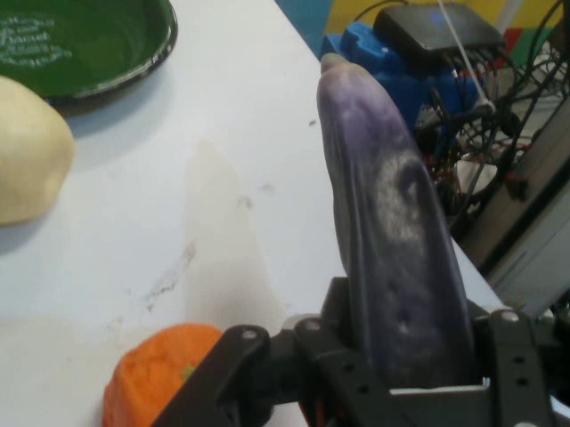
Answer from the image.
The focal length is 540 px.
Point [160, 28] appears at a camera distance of 40.6 cm.
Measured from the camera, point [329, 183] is 37.2 cm away.
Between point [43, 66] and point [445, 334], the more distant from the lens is point [43, 66].
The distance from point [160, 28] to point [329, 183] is 17.4 cm.
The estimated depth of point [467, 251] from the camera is 64.6 cm.
